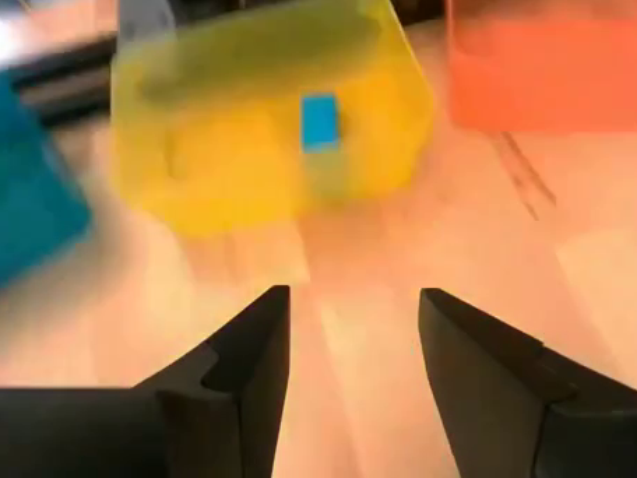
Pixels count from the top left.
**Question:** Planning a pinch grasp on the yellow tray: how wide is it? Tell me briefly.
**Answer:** The width of the yellow tray is 7.0 inches.

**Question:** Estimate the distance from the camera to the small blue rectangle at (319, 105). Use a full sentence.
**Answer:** The camera depth at the small blue rectangle at (319, 105) is 12.2 inches.

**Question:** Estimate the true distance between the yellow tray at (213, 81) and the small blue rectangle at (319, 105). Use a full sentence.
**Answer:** A straight line from the yellow tray at (213, 81) to the small blue rectangle at (319, 105) would be 3.4 inches long.

